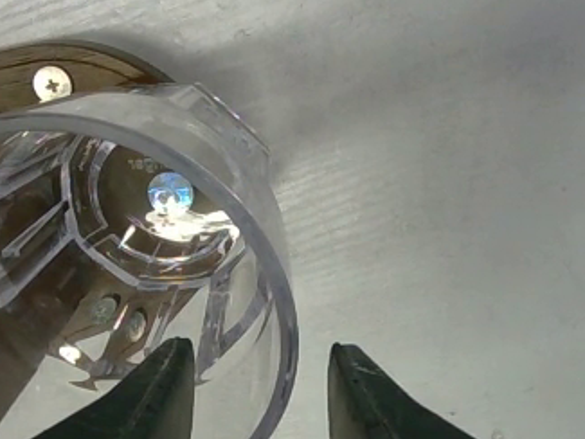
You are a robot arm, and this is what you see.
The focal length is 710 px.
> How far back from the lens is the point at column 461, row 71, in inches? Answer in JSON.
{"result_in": 8.7}
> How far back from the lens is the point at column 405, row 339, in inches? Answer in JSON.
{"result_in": 10.0}
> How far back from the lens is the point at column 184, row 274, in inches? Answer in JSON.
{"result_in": 9.0}
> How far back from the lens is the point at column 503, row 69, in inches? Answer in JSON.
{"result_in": 8.6}
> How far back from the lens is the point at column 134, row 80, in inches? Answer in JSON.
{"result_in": 8.5}
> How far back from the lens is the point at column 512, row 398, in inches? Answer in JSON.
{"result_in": 10.3}
